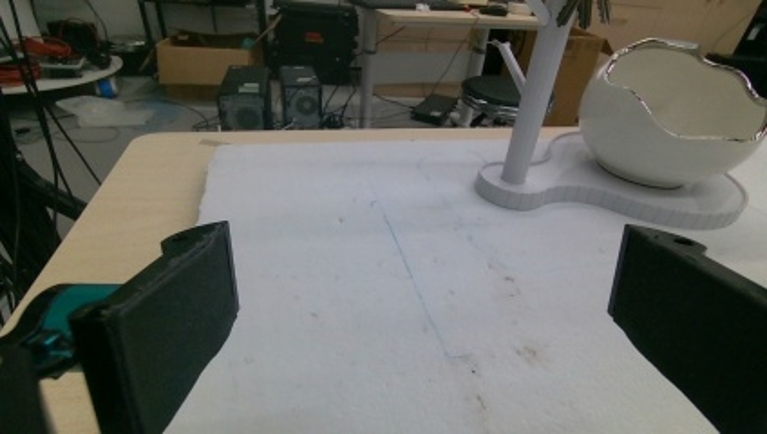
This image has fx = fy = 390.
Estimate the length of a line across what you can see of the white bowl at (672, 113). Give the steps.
Real size: about 13.1 cm
Edge pixels: (610, 58), (724, 172)
Size in pixels = sqrt((724 - 610)^2 + (172 - 58)^2) = 161 px
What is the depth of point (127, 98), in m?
2.34
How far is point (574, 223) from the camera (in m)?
0.31
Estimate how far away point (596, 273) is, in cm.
26.1
